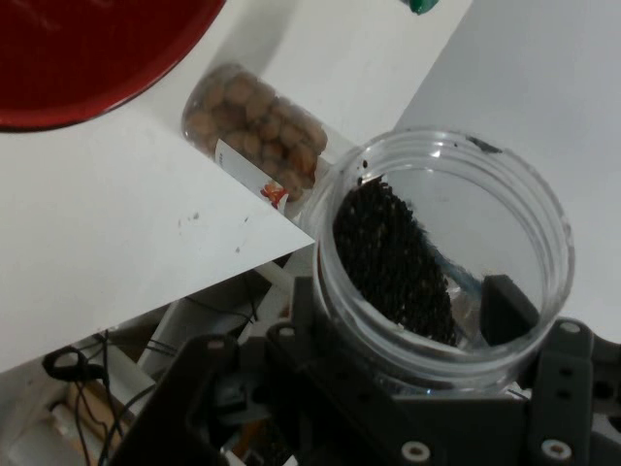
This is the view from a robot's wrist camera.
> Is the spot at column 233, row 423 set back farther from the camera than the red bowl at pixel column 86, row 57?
No.
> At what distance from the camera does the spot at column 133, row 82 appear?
~229 millimeters.
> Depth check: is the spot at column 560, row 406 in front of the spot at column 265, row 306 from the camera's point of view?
Yes.
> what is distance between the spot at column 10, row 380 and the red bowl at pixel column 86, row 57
~1283 millimeters.
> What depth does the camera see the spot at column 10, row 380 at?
~1299 millimeters.
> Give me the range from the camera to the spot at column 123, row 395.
~842 millimeters.
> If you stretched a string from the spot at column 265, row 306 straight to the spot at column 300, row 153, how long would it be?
~1009 millimeters.
